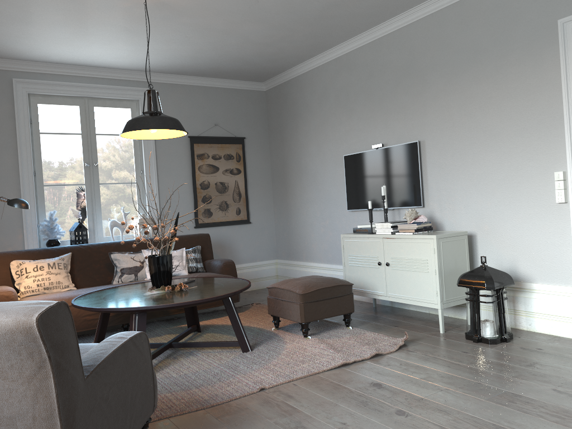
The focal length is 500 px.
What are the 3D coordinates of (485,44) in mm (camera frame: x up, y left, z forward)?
(1314, -1573, 3914)

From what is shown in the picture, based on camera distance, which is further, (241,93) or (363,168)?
(241,93)

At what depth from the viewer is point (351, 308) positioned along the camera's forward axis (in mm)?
4045

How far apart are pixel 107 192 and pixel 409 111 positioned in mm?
3402

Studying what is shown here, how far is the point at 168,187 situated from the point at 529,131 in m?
3.95

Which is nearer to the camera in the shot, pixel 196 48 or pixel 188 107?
pixel 196 48

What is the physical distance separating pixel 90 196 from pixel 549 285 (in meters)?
4.56

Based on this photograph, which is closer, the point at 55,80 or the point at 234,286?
the point at 234,286

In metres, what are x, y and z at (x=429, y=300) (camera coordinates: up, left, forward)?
(-0.70, -1.12, 3.88)

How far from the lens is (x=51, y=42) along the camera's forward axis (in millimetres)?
4630

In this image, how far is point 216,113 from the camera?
6.33 meters

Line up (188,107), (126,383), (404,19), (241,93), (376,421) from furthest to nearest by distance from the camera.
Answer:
(241,93), (188,107), (404,19), (376,421), (126,383)

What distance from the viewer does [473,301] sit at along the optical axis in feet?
11.6

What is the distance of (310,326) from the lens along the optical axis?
4256 mm

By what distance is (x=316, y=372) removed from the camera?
3.08 meters

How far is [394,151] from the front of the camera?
4.75 m

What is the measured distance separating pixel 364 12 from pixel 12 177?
383cm

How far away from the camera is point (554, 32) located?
11.3ft

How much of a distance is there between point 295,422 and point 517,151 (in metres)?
2.62

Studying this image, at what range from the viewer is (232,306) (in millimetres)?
3648

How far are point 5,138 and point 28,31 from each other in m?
1.25

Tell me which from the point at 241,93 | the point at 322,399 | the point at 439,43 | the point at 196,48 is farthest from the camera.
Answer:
the point at 241,93

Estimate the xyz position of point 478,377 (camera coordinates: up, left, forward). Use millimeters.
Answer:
(-951, -1105, 2836)
